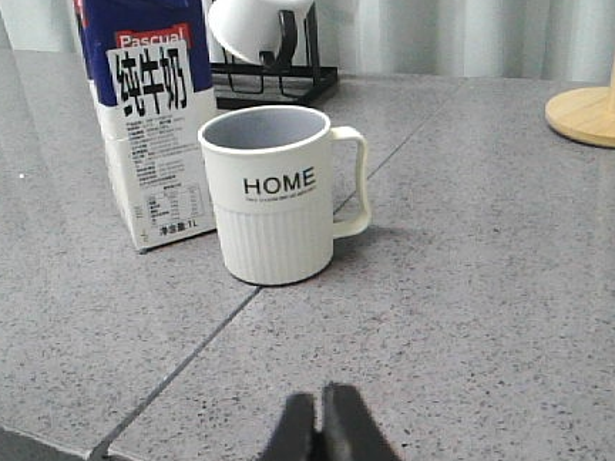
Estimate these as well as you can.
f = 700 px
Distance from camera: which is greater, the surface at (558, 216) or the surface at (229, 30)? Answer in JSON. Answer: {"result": "surface at (229, 30)"}
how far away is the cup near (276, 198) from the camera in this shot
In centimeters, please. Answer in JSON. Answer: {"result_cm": 42.1}
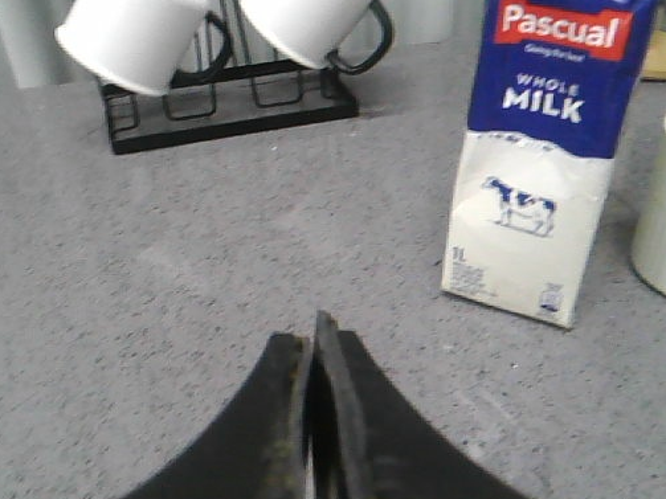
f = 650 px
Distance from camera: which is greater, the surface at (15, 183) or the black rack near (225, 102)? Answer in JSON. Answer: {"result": "black rack near (225, 102)"}
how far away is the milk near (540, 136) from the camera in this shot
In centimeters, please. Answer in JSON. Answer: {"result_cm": 31.1}
